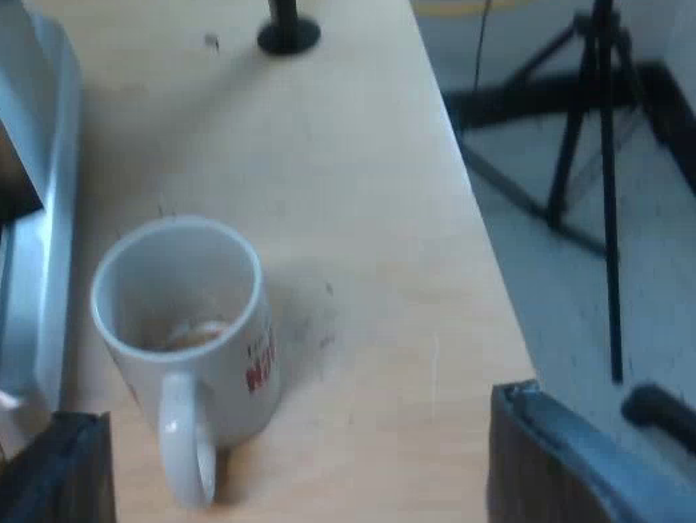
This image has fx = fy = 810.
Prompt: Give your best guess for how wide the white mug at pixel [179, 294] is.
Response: 7.4 centimetres.

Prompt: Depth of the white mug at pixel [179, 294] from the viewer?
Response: 44.3 centimetres.

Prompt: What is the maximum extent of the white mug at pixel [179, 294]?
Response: 12.3 centimetres.

